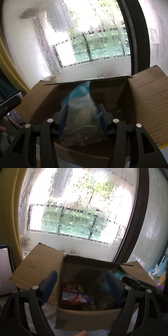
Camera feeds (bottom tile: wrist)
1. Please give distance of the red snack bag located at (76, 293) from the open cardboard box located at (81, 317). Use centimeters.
about 11 cm
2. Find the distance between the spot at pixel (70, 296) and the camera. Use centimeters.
about 21 cm
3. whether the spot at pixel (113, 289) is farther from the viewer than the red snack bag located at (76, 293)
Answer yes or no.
no
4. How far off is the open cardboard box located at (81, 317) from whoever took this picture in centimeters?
about 12 cm
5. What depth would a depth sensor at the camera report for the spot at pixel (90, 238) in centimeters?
about 39 cm
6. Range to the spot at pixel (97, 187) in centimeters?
about 27 cm
